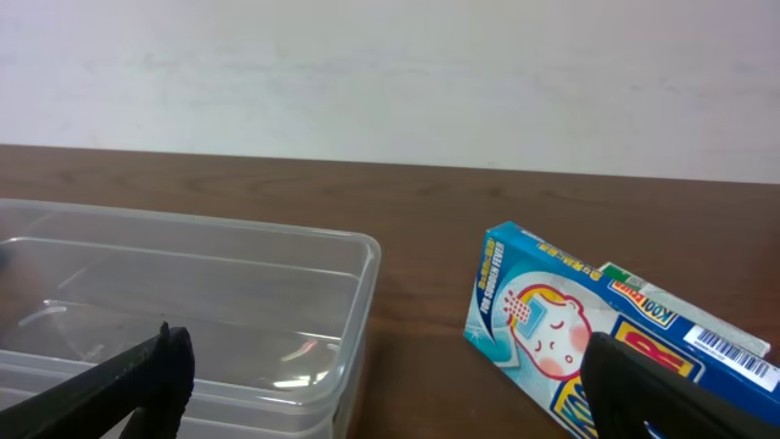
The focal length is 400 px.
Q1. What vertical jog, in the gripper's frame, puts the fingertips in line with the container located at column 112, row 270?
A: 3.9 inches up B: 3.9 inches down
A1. B

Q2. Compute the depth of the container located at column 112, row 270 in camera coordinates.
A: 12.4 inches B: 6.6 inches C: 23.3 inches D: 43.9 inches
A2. A

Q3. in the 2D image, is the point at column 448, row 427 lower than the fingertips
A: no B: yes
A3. B

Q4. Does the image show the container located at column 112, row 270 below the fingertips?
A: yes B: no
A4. B

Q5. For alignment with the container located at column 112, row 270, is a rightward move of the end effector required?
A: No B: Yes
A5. A

